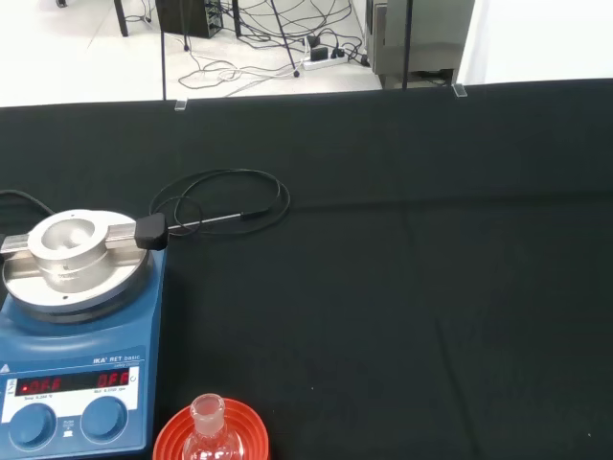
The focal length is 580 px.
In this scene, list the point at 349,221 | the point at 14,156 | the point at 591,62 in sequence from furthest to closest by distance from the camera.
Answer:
1. the point at 591,62
2. the point at 14,156
3. the point at 349,221

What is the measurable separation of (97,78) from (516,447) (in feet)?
8.312

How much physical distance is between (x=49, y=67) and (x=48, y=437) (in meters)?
2.570

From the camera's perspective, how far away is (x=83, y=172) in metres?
0.865

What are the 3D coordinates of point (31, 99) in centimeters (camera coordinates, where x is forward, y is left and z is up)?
(247.6, 116.6, 55.3)

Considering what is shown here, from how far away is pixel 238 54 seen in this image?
2.842m

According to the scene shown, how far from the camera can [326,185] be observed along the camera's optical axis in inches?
32.73

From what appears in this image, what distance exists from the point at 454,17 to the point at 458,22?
2.6 centimetres

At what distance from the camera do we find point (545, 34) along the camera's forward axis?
5.566 feet

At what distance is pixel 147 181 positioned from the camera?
846 millimetres

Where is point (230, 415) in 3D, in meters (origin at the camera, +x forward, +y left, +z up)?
(0.510, 0.069, -0.161)

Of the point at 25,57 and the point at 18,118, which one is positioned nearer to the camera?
the point at 18,118

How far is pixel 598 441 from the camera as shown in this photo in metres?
0.532

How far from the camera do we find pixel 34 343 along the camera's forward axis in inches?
21.94

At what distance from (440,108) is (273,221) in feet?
1.301

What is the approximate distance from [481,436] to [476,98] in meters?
0.650

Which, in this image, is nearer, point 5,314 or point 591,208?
point 5,314

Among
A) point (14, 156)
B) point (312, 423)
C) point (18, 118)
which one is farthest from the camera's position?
point (18, 118)

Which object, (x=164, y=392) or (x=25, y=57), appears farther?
(x=25, y=57)

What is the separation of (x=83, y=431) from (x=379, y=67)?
216.6 cm

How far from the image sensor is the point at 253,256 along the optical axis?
722 mm

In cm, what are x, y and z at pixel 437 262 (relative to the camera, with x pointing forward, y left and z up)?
(71.0, -15.5, -3.8)

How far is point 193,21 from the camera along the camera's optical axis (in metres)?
2.925
